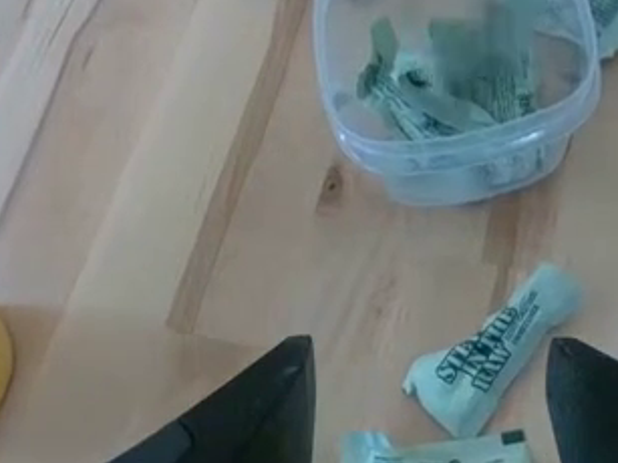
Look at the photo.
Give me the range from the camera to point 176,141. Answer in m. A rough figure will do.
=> approximately 0.28 metres
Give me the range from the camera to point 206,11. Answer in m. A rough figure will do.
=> approximately 0.31 metres
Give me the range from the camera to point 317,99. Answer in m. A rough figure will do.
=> approximately 0.27 metres
